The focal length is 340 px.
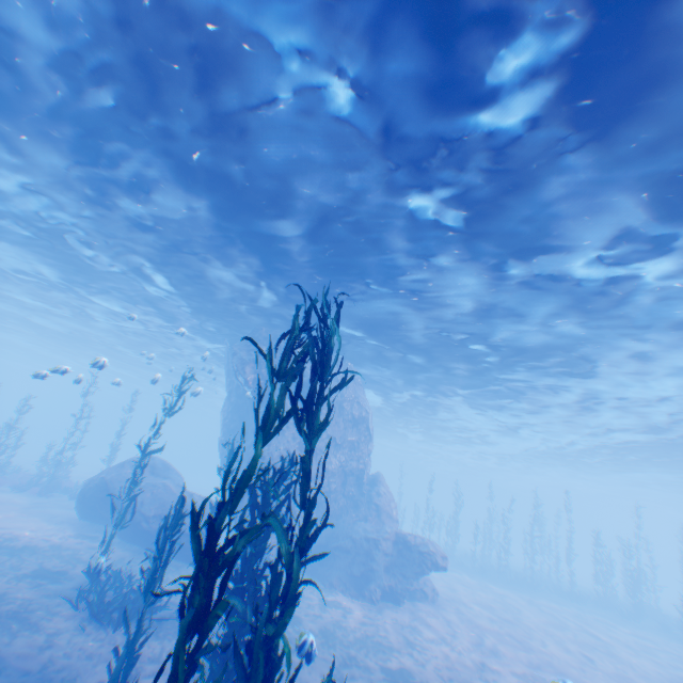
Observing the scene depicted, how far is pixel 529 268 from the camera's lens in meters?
11.6

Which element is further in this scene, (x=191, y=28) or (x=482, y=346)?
(x=482, y=346)

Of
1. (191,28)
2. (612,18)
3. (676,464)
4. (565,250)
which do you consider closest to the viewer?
(612,18)

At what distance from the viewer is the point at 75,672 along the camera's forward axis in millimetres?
7277

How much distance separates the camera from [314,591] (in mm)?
15672

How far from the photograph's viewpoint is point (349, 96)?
7.72m

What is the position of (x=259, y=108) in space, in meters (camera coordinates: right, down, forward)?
(-2.02, -5.76, 8.43)

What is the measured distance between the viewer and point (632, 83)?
253 inches

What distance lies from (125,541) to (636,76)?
23.9 metres

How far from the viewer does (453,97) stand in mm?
7289

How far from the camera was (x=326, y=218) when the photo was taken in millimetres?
11484

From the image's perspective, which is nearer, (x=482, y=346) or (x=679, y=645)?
(x=482, y=346)

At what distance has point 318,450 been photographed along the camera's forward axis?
20.4 metres

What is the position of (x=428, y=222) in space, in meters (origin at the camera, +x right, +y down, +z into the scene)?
(2.72, -3.72, 10.69)

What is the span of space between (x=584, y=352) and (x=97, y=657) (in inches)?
792

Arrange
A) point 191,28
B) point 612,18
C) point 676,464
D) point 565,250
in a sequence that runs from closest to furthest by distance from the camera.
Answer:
point 612,18 → point 191,28 → point 565,250 → point 676,464

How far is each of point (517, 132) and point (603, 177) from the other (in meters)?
2.51

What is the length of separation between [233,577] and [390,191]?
10.1m

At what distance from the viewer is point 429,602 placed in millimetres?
17844

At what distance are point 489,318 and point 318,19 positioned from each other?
1218 centimetres

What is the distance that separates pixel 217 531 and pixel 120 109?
11.0m

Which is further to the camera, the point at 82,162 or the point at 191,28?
the point at 82,162

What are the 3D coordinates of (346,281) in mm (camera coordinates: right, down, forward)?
(208, -2611, 14789)
